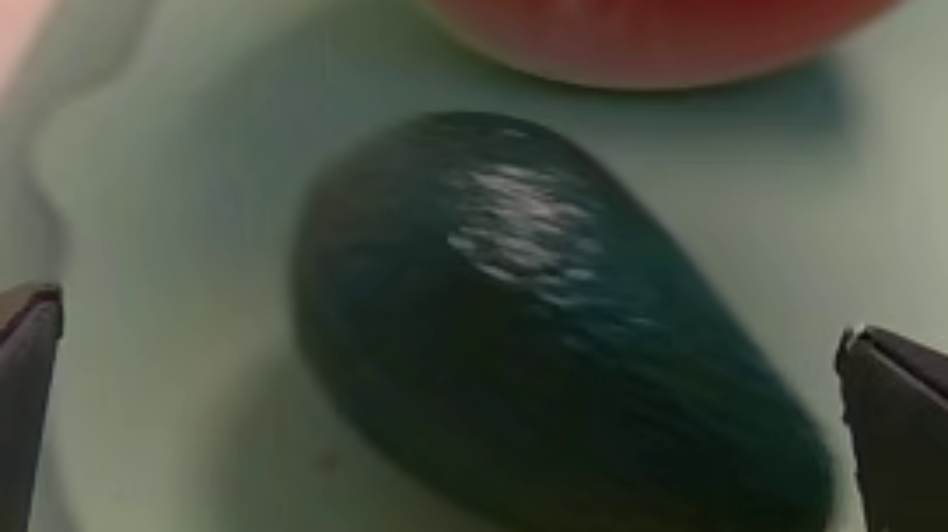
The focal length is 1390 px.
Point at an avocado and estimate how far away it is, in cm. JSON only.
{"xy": [501, 320], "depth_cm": 17.0}
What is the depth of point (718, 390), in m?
0.17
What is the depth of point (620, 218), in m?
0.18
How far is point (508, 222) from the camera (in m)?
0.17
